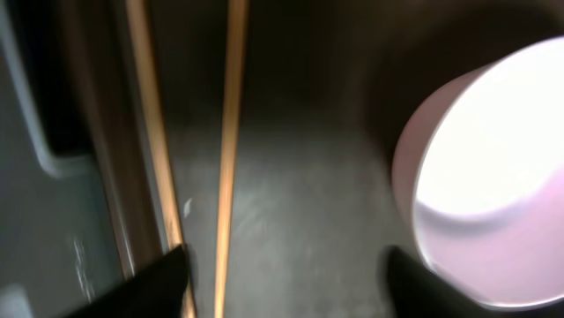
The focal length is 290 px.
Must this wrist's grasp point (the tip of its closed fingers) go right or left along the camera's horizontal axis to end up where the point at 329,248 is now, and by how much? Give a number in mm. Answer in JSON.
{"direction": "right", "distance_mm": 28}

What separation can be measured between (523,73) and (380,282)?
0.466 ft

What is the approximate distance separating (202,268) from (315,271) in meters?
0.068

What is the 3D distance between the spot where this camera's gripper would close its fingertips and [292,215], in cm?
7.0

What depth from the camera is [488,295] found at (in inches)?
5.66

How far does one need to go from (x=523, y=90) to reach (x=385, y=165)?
8.1cm

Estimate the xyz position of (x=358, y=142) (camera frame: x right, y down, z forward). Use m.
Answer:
(0.041, -0.009, 0.158)

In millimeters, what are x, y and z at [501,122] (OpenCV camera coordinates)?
(121, -21, 158)

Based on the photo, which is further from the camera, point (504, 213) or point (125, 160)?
point (504, 213)

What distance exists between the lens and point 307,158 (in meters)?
0.158

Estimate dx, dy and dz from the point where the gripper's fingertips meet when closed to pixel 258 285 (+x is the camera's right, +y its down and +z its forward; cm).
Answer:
(-1.5, 4.3, 7.9)

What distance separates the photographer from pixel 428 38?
0.148 meters

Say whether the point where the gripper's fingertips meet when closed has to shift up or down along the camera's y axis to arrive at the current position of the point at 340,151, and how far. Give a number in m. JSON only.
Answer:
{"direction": "up", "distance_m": 0.038}

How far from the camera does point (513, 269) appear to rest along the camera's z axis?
0.499 ft

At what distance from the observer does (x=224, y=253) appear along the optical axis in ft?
0.547

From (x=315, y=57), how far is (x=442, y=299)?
0.119 meters

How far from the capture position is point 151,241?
158mm

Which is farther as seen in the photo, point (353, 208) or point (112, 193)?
point (353, 208)

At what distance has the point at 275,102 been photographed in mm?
149

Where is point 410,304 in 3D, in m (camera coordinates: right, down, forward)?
(0.033, 0.038, 0.074)

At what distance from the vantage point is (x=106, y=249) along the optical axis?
15.4 cm

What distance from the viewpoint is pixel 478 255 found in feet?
0.525

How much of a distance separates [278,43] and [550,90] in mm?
146

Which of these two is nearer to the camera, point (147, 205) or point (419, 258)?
point (147, 205)

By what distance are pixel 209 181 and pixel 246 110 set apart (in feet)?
0.141
